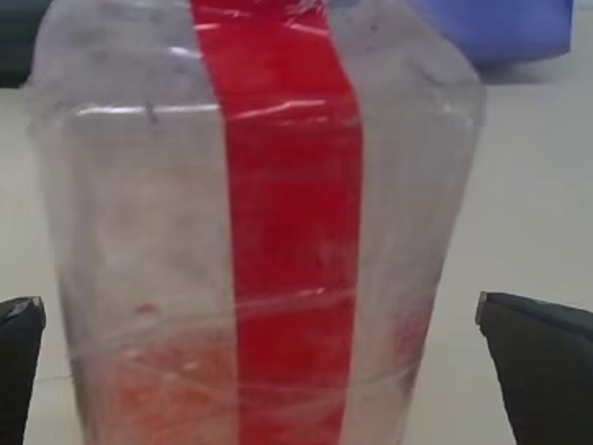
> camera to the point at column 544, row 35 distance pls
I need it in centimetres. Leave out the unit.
45.9
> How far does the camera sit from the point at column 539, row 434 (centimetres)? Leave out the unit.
8.9
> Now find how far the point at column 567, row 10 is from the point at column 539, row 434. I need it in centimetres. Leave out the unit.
44.0
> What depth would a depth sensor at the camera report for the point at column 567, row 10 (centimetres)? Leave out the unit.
46.8
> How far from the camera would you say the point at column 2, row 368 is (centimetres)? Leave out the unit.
7.7
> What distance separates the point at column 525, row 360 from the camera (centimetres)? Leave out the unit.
9.3
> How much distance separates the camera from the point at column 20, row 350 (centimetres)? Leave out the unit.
8.4
